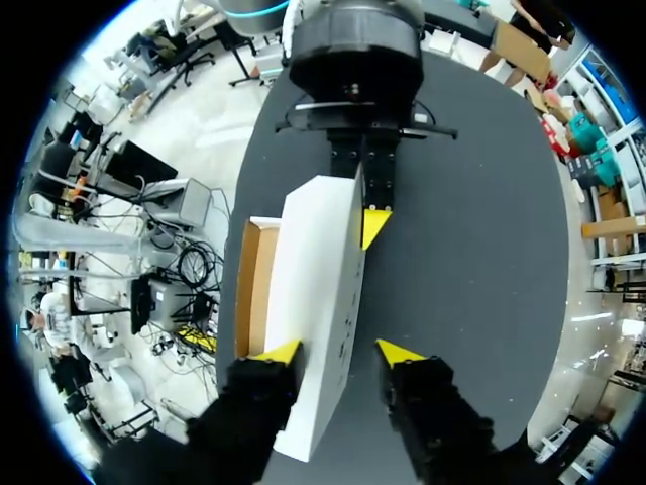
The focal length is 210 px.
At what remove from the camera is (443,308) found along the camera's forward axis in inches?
10.66

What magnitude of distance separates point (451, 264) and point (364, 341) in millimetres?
165

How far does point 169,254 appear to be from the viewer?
88.4 centimetres

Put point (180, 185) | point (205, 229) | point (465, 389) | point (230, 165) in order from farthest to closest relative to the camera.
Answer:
point (230, 165) > point (205, 229) > point (180, 185) > point (465, 389)

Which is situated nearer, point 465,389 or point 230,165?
point 465,389

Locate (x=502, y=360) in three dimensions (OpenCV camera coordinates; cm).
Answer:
(28.9, 17.7, 25.6)

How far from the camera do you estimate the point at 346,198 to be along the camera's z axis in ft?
0.38

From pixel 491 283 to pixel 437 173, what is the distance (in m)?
0.19

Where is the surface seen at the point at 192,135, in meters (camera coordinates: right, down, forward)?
(-1.171, -0.992, 1.181)

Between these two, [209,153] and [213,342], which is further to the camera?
[209,153]

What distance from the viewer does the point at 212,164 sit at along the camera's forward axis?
1129 millimetres

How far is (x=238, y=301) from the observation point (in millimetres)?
256

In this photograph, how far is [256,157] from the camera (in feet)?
1.00

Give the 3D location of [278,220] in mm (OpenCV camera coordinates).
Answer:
(-74, -48, 251)

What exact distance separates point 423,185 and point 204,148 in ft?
5.12

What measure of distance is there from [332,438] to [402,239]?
34.1cm

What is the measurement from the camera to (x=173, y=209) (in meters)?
0.78

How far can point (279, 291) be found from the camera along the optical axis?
0.12m

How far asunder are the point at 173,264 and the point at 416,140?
4.184ft

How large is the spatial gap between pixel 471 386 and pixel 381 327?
0.21 metres

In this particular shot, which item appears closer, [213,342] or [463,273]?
[463,273]

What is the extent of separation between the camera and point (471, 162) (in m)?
0.28

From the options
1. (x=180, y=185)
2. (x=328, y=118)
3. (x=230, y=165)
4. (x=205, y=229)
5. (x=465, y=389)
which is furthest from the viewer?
(x=230, y=165)
